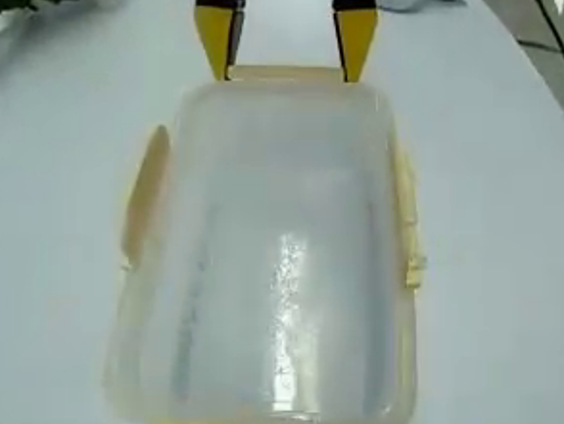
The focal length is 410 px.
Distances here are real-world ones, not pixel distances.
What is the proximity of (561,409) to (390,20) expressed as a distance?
382mm

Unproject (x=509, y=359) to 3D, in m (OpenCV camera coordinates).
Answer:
(0.128, 0.077, 0.189)

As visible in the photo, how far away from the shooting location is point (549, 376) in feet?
0.591

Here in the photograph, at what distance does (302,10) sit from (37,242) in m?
0.348

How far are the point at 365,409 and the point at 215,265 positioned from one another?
0.337 ft

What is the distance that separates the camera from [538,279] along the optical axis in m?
0.215

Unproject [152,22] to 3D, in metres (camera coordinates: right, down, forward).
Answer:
(-0.147, -0.229, 0.427)

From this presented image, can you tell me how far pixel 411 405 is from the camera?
173 mm

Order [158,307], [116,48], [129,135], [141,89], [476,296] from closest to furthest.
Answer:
[158,307], [476,296], [129,135], [141,89], [116,48]

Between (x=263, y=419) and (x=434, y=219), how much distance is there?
15.9 centimetres

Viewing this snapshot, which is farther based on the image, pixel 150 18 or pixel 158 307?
pixel 150 18

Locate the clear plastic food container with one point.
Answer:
[271,265]

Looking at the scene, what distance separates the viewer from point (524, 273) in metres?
0.218

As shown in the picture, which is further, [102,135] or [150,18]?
[150,18]

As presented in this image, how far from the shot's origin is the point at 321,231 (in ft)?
0.700

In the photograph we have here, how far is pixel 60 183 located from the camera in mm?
288

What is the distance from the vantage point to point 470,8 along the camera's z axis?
0.412m

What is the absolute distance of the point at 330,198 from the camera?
0.225 m
